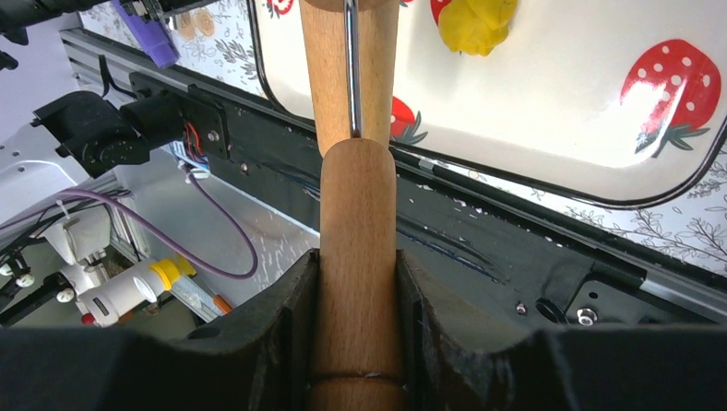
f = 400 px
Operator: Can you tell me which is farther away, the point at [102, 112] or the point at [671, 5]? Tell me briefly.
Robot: The point at [102, 112], it's more distant.
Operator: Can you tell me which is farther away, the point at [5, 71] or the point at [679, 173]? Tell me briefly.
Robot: The point at [5, 71], it's more distant.
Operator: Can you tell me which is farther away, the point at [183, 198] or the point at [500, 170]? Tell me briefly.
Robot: The point at [183, 198], it's more distant.
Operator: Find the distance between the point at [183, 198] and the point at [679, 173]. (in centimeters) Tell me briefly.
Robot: About 64.6 cm.
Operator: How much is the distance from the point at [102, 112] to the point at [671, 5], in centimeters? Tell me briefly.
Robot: Estimated: 50.2 cm.
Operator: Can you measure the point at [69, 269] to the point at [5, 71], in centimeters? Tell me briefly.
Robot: Around 81.9 cm.
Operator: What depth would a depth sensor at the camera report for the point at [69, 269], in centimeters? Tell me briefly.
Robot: About 122.0 cm from the camera.
